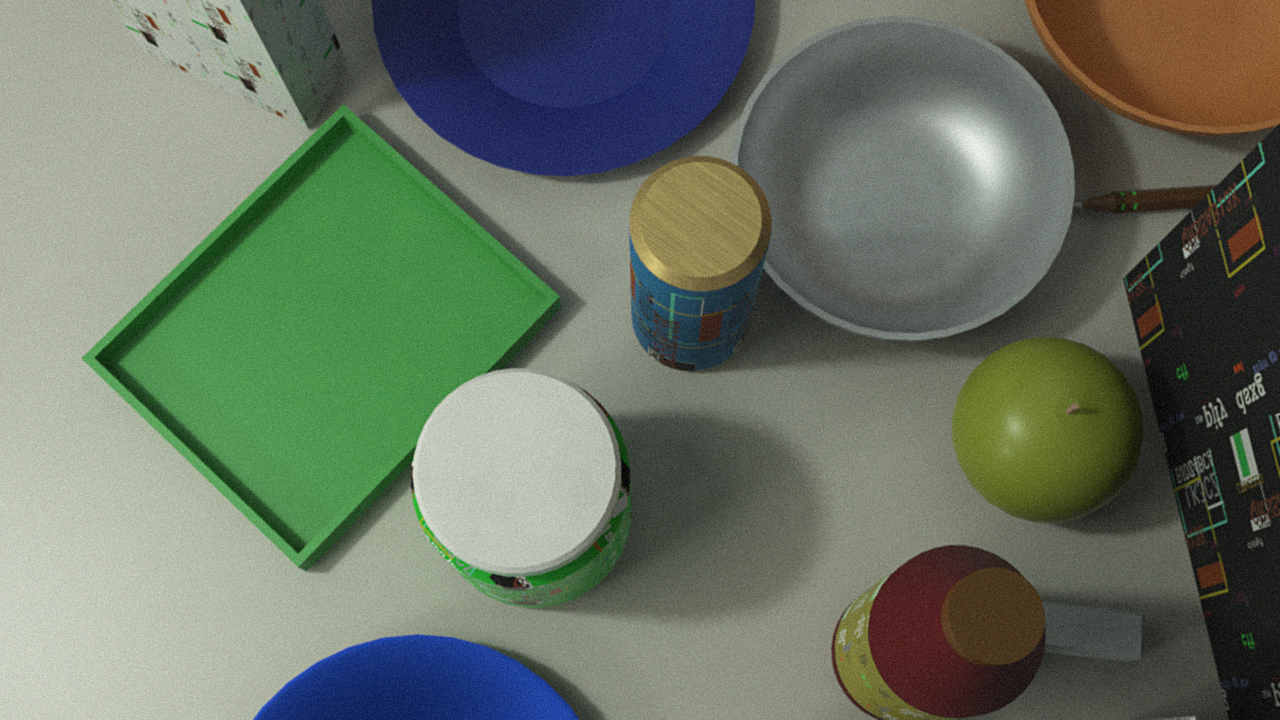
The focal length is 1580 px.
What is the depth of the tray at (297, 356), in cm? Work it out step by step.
Actual size ~ 16.1 cm
Endpoints: (193, 465), (449, 199)
Size in pixels = sqrt((449 - 193)**2 + (465 - 199)**2) = 369 px
Distance = focal length * actual size / size in pixels = 1580 * 16.1 / 369 = 68.9 cm
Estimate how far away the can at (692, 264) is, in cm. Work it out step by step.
Actual size ~ 5.0 cm
Endpoints: (630, 264), (763, 264)
Size in pixels = 763 - 630 = 133 px
Distance = focal length * actual size / size in pixels = 1580 * 5.0 / 133 = 59.4 cm
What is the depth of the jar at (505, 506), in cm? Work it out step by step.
Actual size ~ 8.3 cm
Endpoints: (449, 563), (604, 408)
Size in pixels = sqrt((604 - 449)**2 + (563 - 408)**2) = 219 px
Distance = focal length * actual size / size in pixels = 1580 * 8.3 / 219 = 59.9 cm
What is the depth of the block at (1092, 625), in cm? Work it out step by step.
Actual size ~ 2.0 cm
Endpoints: (1089, 656), (1094, 608)
Size in pixels = sqrt((1094 - 1089)**2 + (656 - 608)**2) = 48 px
Distance = focal length * actual size / size in pixels = 1580 * 2.0 / 48 = 65.8 cm
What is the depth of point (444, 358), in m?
0.704
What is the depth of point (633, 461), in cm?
69.6
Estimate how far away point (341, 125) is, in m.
0.724
